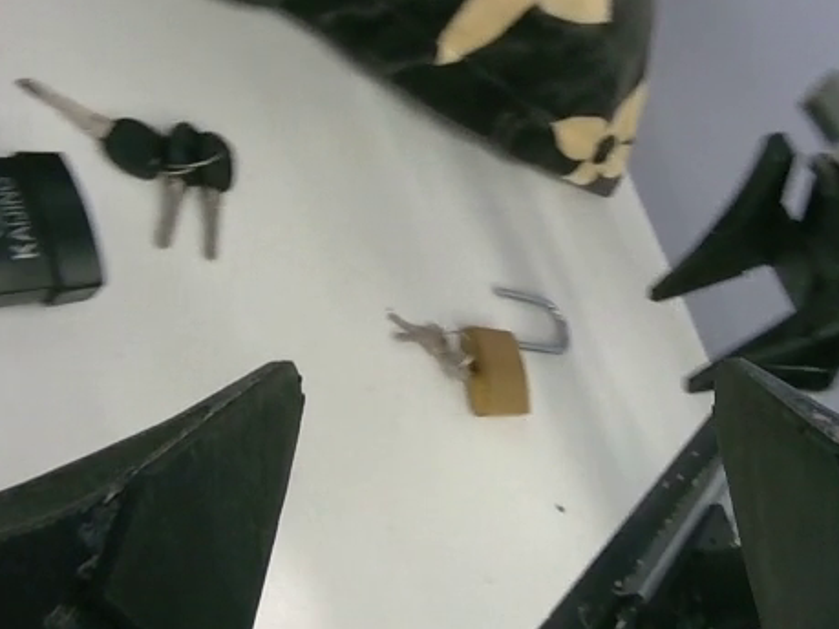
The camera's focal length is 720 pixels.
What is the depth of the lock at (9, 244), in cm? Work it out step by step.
Actual size: about 5.3 cm
Endpoints: (6, 158), (12, 304)
Size in pixels = sqrt((12 - 6)^2 + (304 - 158)^2) = 146 px
Distance = focal length * actual size / size in pixels = 720 * 5.3 / 146 = 26.1 cm
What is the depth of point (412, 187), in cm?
47.5
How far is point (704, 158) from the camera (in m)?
0.81
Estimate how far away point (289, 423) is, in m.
0.14
